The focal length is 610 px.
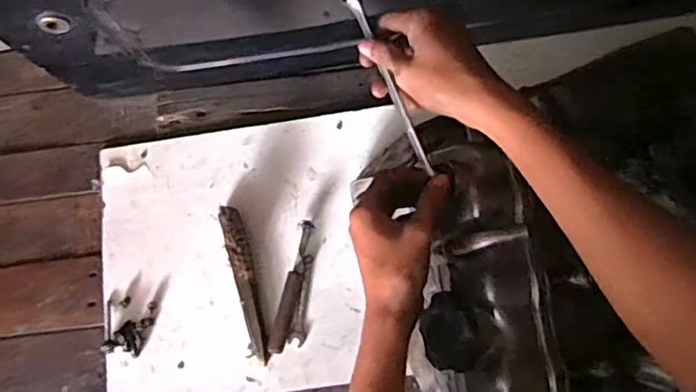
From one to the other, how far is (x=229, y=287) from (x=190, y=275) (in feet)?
0.182

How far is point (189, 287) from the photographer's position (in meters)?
0.796

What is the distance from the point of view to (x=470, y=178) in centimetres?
50.1

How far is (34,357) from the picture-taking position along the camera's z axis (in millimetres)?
813

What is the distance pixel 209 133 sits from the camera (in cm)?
87.6

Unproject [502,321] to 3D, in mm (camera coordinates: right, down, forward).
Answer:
(122, 99, 477)

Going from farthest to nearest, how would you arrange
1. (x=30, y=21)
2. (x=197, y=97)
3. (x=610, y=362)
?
(x=197, y=97) → (x=30, y=21) → (x=610, y=362)

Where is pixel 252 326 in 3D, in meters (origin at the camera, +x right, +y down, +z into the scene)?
(-0.121, 0.164, 0.763)

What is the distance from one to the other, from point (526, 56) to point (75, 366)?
0.819 m

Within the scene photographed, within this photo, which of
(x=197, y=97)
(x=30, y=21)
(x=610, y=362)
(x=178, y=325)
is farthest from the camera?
(x=197, y=97)

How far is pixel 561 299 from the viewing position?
0.477 metres

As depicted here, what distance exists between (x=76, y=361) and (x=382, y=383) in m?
0.526

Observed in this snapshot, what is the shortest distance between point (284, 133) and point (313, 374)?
1.077ft

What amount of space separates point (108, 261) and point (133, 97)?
9.12 inches

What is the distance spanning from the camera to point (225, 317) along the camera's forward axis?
2.580ft

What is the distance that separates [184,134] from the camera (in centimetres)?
87.5

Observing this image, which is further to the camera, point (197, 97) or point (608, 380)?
point (197, 97)

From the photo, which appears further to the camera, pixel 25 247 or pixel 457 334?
pixel 25 247

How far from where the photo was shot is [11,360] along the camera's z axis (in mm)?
823

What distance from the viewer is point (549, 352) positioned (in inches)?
18.52

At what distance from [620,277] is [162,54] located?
0.618 meters

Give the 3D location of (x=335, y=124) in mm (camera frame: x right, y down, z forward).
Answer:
(-18, -99, 839)

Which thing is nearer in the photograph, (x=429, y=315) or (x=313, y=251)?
(x=429, y=315)
